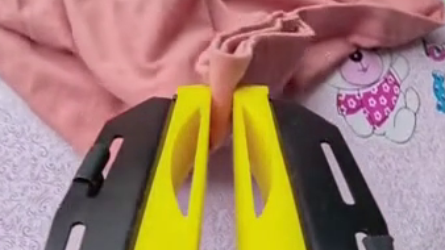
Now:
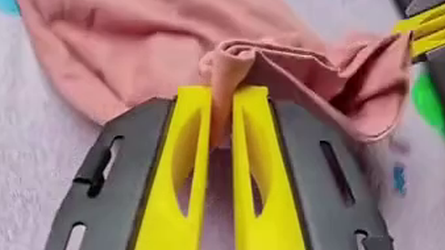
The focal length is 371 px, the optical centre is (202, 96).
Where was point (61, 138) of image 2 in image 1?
[29, 145]
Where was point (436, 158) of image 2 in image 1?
out of view
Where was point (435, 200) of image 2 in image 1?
out of view
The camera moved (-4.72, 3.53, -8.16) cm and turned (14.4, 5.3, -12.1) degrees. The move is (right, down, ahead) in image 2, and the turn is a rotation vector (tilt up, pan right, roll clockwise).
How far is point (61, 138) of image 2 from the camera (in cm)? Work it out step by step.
Match in image 1: (29, 145)
Lens distortion: too large to triangulate
Depth by eye ≈ 34.3 cm
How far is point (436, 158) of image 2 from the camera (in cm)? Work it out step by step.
Match in image 1: out of view, so can't triangulate
Depth by eye ≈ 53.0 cm
